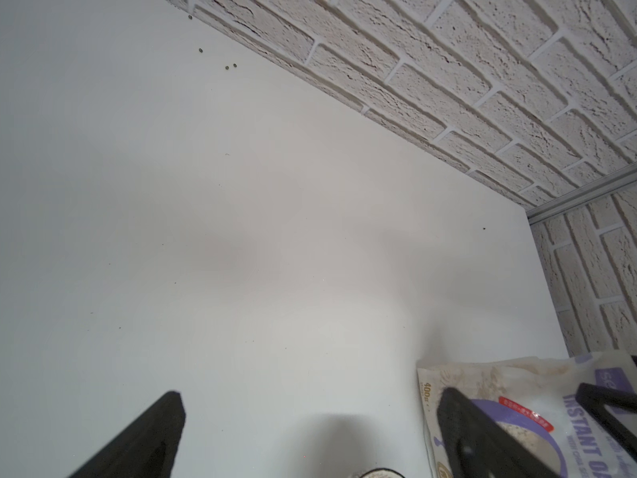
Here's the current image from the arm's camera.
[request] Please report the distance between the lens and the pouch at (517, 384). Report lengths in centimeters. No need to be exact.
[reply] 27 cm from the camera.
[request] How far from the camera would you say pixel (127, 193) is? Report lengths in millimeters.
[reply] 270 mm from the camera.
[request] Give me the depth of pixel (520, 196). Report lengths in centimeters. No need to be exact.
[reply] Its depth is about 69 cm.
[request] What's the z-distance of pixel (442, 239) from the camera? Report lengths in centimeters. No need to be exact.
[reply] The camera is 49 cm from pixel (442, 239).
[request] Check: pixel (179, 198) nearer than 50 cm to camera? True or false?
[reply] true
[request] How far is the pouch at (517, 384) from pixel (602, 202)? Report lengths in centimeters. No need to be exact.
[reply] 66 cm or so.
